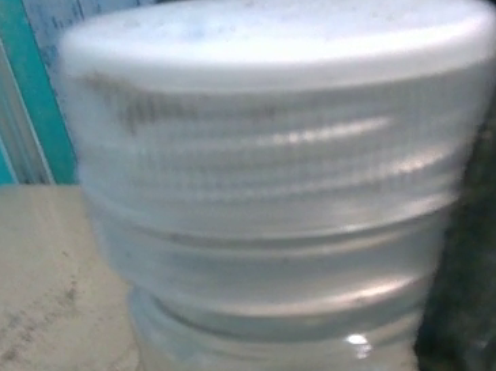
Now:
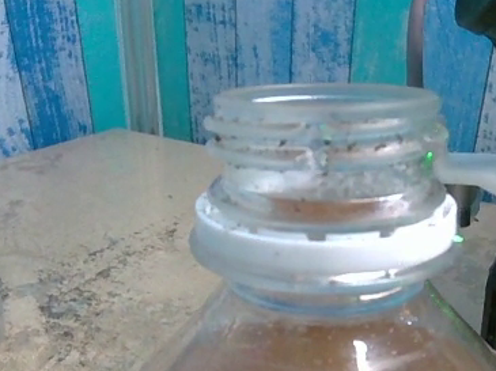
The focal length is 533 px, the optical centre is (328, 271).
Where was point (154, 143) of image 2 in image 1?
[43, 194]
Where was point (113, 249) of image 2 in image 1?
[15, 326]
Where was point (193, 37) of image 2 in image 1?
[56, 79]
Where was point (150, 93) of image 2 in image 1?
[27, 141]
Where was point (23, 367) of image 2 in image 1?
out of view
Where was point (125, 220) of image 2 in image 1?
[23, 291]
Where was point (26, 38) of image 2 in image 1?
out of view
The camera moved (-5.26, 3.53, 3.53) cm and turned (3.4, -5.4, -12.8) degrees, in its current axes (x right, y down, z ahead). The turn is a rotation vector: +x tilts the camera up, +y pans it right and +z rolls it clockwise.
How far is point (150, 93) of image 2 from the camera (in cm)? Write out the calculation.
Match in image 1: (27, 141)
Lens distortion: small
Without the rotation = (27, 141) rotated by (-3.4, 5.4, 12.8) degrees = (124, 125)
Disparity in y = 125 - 93 = 32 px
Pixels from centre = 125 - 271 = -146 px
Depth = (focal length * move down - pixels from centre * move ahead) / disparity = (533 * 3.53 - (-146) * 3.53) / 32 = (1881.49 - (-515.38)) / 32 = 2396.87 / 32 = 74.9 cm
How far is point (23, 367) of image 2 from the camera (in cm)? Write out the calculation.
Match in image 1: out of view, so can't triangulate
Depth: about 28.7 cm
